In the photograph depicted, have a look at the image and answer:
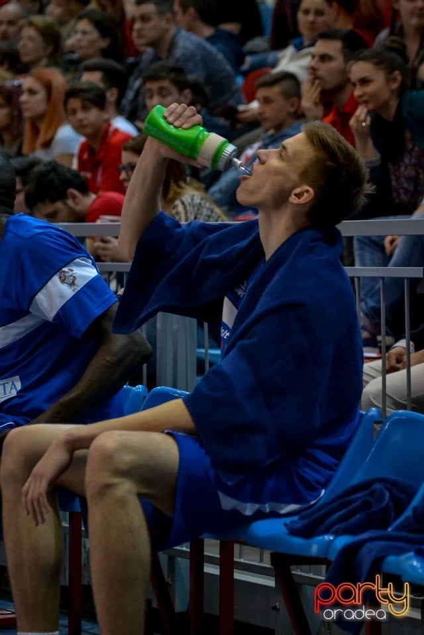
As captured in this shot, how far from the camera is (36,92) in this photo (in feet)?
41.4

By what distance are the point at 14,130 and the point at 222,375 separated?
9452 mm

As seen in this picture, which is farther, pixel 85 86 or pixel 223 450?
pixel 85 86

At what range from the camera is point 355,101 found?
9.15m

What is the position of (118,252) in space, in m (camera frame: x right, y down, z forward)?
(-0.37, -0.26, 7.65)

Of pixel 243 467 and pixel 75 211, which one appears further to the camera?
pixel 75 211

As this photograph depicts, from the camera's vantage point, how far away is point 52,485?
419cm

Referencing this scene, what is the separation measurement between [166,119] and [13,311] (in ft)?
2.17

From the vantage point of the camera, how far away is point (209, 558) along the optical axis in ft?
19.2

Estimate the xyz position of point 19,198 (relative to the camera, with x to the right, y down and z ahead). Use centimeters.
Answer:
(-93, -58, 935)

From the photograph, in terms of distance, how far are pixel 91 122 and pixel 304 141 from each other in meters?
6.63

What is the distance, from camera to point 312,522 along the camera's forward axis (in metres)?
4.01

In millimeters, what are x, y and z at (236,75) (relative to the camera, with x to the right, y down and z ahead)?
(178, -1733, 13881)

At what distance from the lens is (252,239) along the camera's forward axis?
477cm

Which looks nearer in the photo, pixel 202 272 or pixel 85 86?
pixel 202 272

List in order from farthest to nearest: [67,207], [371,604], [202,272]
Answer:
[67,207], [202,272], [371,604]

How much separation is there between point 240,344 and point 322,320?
18 cm

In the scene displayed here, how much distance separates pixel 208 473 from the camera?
4.07 meters

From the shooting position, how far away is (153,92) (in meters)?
10.4

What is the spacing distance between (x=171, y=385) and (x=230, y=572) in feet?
5.55

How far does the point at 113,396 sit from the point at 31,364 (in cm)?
23

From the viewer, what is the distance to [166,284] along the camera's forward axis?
4.86 meters

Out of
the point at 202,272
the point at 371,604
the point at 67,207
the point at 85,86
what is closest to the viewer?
the point at 371,604
